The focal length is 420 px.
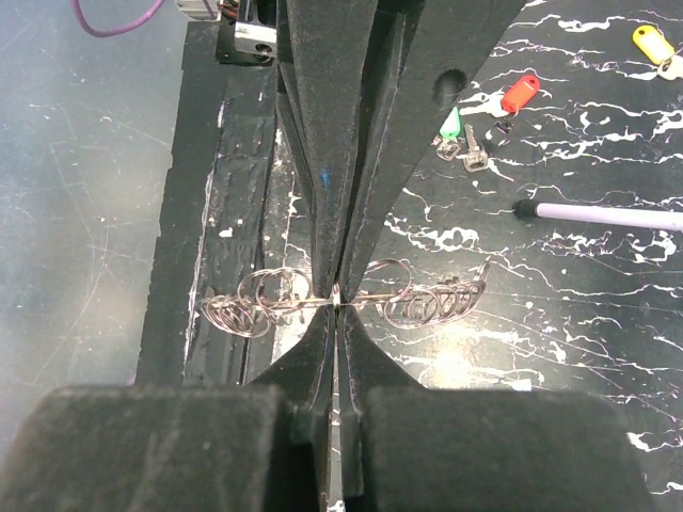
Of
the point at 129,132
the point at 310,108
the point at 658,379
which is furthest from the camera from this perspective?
the point at 129,132

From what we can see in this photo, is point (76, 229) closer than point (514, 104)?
No

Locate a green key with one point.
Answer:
(450, 127)

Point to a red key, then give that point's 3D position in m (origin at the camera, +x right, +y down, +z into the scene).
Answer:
[520, 93], at (0.191, -0.179, 0.444)

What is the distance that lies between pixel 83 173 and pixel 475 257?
466mm

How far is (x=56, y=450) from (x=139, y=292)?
19.19 inches

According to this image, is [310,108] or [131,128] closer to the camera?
[310,108]

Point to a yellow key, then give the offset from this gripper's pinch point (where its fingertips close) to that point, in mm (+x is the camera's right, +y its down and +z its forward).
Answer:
(651, 41), offset (328, -251, 288)

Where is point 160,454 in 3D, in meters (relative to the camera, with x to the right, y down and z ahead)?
(-0.013, 0.014, 0.030)

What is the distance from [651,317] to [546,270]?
0.11 m

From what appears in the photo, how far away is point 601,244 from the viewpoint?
1.375 feet

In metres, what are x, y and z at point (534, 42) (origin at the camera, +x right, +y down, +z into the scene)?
(0.211, -0.240, 0.455)

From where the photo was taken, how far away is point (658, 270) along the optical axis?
410mm

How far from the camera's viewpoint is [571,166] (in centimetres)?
43.3

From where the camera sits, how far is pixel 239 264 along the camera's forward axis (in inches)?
18.27

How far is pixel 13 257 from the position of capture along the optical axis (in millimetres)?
496

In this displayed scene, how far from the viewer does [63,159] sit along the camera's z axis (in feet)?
1.66

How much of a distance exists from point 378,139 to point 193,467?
93 mm

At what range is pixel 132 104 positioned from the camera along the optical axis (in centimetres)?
50.4

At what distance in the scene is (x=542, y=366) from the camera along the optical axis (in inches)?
16.15
